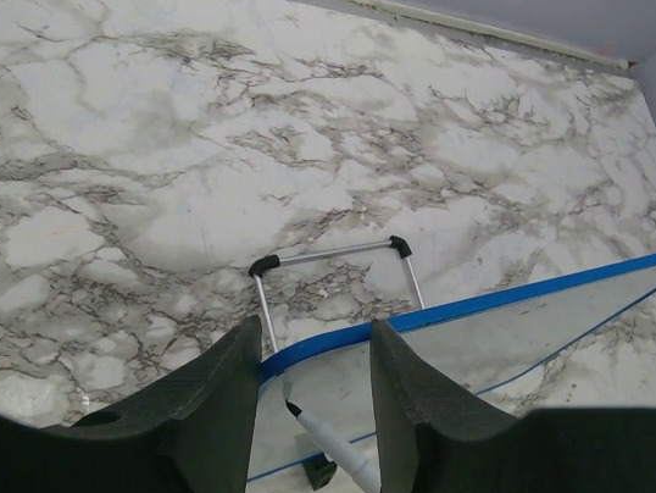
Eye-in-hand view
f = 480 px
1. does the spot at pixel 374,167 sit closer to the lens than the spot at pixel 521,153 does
Yes
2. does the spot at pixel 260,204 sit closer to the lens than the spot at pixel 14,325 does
No
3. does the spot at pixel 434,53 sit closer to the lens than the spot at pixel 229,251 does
No
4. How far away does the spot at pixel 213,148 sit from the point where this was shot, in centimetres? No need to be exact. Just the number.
40
